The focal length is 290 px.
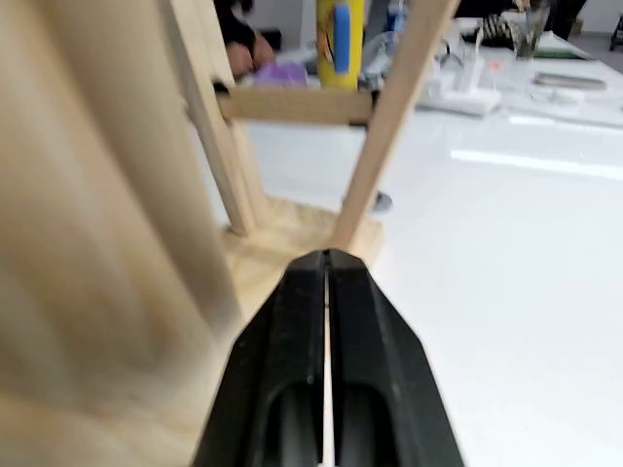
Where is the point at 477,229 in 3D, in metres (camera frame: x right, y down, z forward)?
(0.166, -0.019, 0.303)

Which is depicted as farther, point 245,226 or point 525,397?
point 245,226

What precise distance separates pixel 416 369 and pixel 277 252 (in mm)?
210

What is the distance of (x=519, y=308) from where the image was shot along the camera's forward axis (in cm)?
22.6

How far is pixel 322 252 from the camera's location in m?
0.09

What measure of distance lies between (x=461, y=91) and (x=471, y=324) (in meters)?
0.57

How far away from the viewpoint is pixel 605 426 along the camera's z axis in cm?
16.1

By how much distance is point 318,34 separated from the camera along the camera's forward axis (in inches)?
20.74

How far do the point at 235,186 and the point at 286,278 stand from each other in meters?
0.19

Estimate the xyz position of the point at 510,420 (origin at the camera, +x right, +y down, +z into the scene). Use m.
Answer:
(0.111, 0.098, 0.167)

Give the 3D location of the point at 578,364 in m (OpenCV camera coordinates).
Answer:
(0.172, 0.076, 0.191)

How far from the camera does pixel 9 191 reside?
0.07 meters

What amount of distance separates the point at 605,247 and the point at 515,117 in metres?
0.40

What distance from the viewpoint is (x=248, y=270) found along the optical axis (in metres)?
0.25

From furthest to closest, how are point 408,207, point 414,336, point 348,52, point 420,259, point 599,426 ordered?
point 348,52 > point 408,207 > point 420,259 > point 599,426 > point 414,336

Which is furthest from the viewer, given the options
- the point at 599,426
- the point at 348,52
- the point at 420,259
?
the point at 348,52

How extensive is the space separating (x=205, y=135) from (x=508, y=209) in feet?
1.04

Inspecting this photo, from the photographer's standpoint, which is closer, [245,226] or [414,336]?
[414,336]

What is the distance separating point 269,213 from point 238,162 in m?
0.07

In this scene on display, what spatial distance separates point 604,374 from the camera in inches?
7.28

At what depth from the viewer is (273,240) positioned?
274 mm

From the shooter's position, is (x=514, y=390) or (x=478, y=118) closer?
(x=514, y=390)

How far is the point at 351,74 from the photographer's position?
0.55 meters
